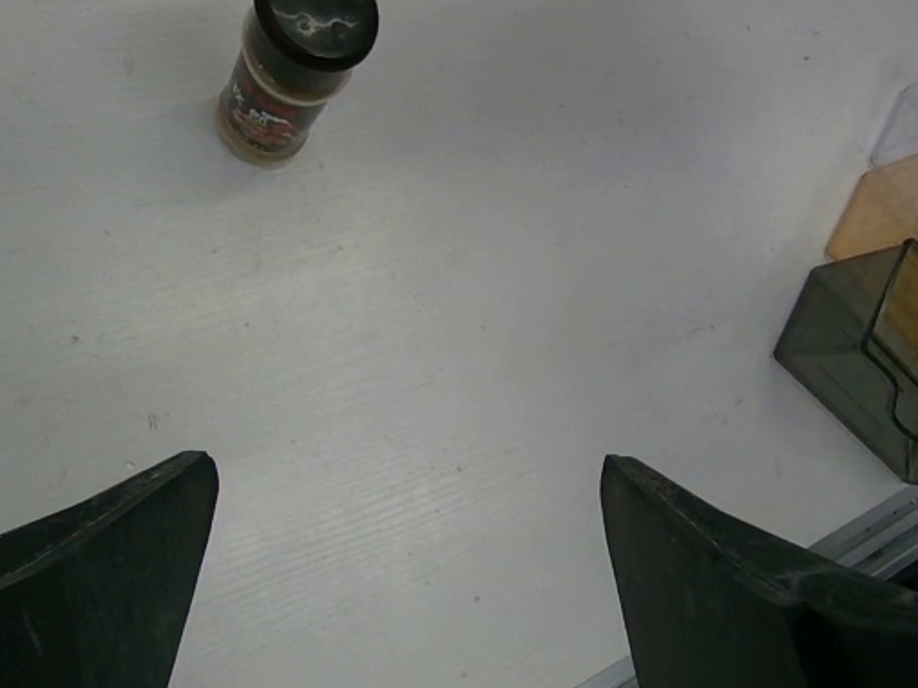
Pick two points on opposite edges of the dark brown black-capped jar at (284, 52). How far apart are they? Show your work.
Real size ≈ 3.9 cm
Edges: (243, 40), (350, 73)
Size in the image = sqrt((350 - 243)^2 + (73 - 40)^2) = 112 px
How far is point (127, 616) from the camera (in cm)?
10.9
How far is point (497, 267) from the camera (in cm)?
36.6
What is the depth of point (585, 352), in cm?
38.6
